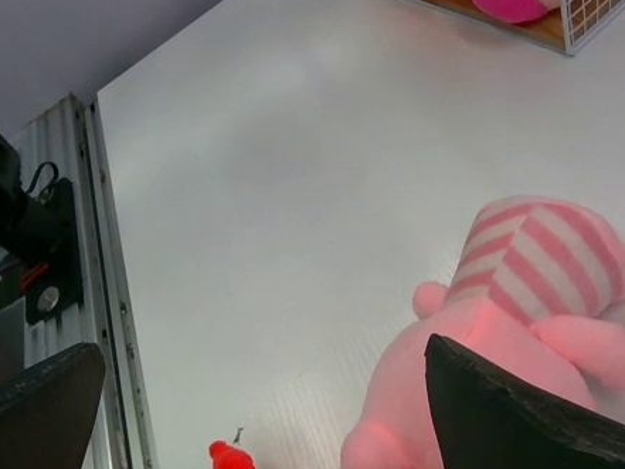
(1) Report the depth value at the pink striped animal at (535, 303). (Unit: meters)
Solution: 0.29 m
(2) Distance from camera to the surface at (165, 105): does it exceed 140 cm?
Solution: Nope
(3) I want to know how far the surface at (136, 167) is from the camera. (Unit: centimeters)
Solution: 64 cm
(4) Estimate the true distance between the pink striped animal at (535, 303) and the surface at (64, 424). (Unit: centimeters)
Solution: 24 cm
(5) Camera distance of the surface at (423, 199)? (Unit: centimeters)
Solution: 44 cm
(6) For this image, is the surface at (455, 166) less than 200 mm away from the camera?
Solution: Nope
